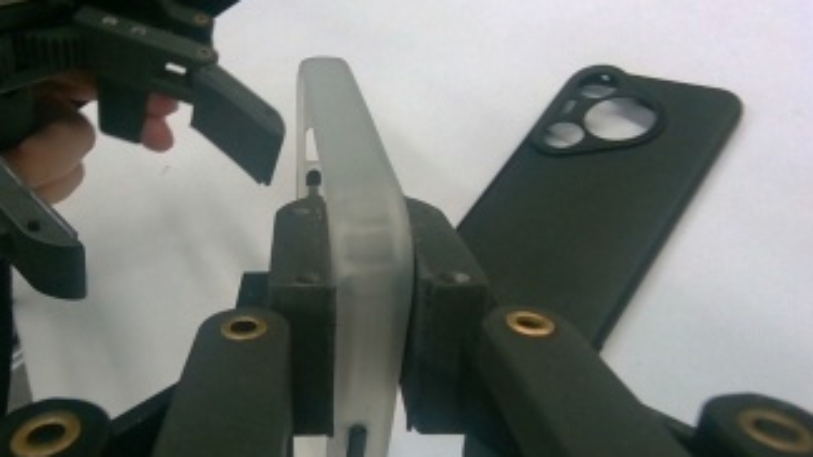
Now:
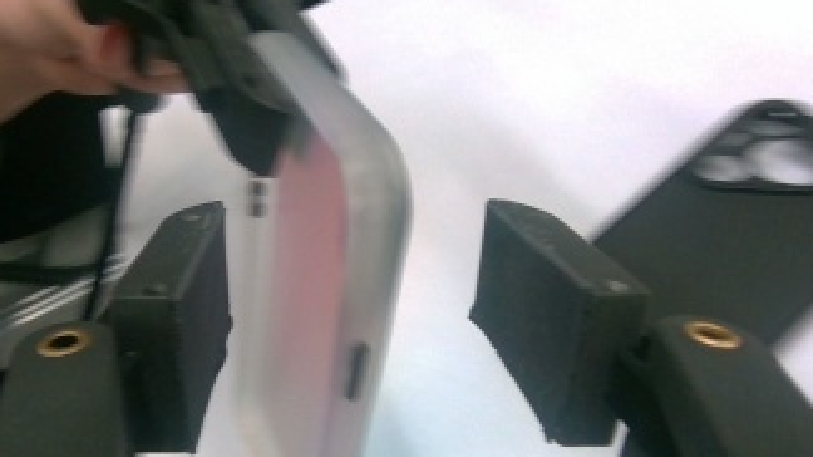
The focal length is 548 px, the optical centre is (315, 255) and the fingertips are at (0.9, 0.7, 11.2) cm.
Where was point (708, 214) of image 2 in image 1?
[556, 179]
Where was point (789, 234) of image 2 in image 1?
[623, 185]
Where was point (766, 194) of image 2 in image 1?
[599, 153]
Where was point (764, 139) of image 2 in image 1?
[591, 103]
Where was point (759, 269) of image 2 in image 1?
[605, 222]
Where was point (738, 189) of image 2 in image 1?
[577, 152]
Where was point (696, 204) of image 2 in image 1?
[544, 172]
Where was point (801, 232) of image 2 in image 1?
[633, 180]
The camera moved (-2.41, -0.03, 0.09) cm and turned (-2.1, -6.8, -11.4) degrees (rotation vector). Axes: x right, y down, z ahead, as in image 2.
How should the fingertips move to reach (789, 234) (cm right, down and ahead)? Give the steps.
In image 1: (623, 185)
Lens distortion: small
With the camera's turn undone = (623, 185) rotated by (2.1, 6.8, 11.4) degrees = (727, 233)
Shift in x = 727 - 789 = -62 px
Pixels from centre = 727 - 315 = 412 px
Depth = (focal length * move right - pixels from centre * move ahead) / shift = (548 * (-2.41) - 412 * 0.09) / (-62) = (-1320.68 - 37.08) / (-62) = -1357.76 / (-62) = 21.9 cm
Right of the camera ≈ 19.2 cm
Down from the camera ≈ -0.8 cm
From the fingertips = (right, down, depth) - fingertips = (19.2, -0.8, 21.9) - (0.9, 0.7, 11.2) = (18.3, -1.5, 10.7) cm
Between the fingers? no
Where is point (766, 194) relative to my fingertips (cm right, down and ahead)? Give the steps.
In image 1: (599, 153)
Lens distortion: small
With the camera's turn undone = (599, 153) rotated by (2.1, 6.8, 11.4) degrees = (707, 194)
Shift in x = 707 - 766 = -59 px
Pixels from centre = 707 - 315 = 392 px
Depth = (focal length * move right - pixels from centre * move ahead) / shift = (548 * (-2.41) - 392 * 0.09) / (-59) = (-1320.68 - 35.28) / (-59) = -1355.96 / (-59) = 23.0 cm
Right of the camera ≈ 19.2 cm
Down from the camera ≈ -2.6 cm
From the fingertips = (right, down, depth) - fingertips = (19.2, -2.6, 23.0) - (0.9, 0.7, 11.2) = (18.3, -3.3, 11.8) cm
Between the fingers? no
